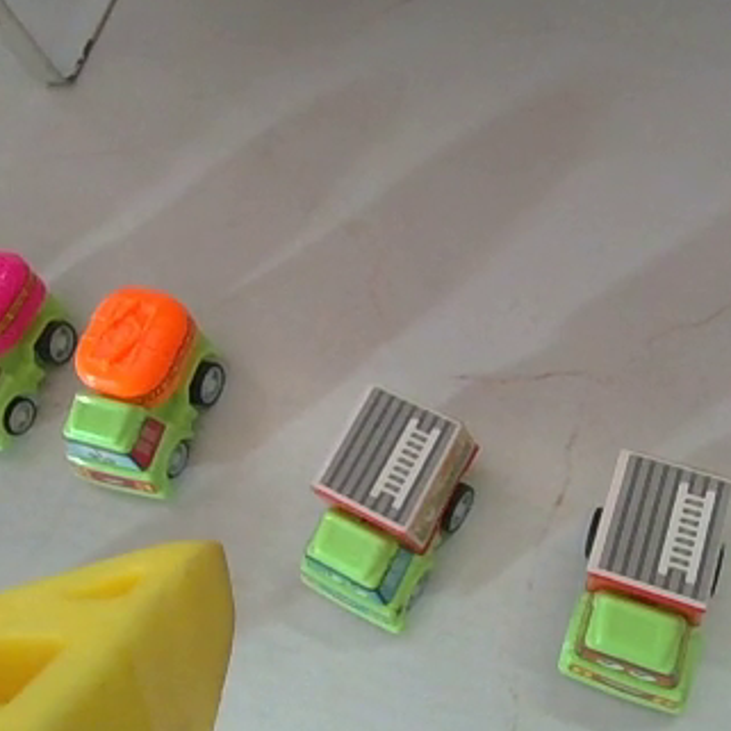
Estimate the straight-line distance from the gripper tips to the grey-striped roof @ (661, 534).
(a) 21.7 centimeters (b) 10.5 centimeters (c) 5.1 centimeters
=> (b) 10.5 centimeters
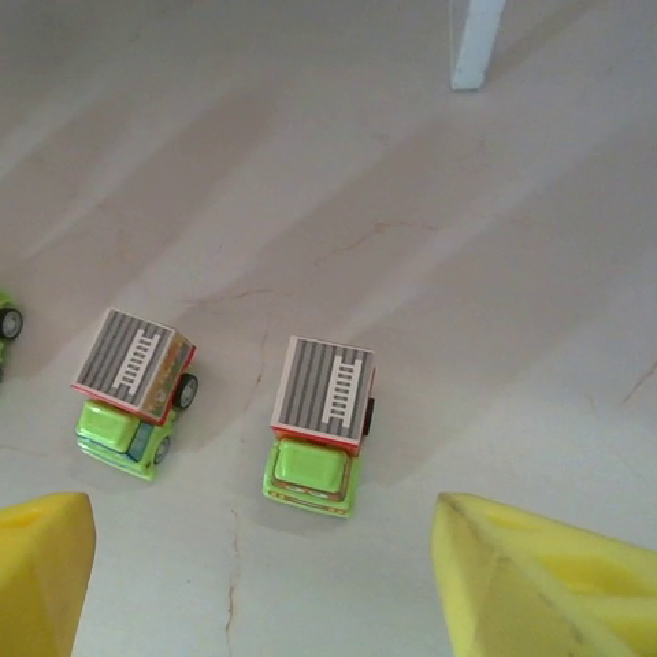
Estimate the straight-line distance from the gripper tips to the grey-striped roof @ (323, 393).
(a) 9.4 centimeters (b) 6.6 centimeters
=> (b) 6.6 centimeters
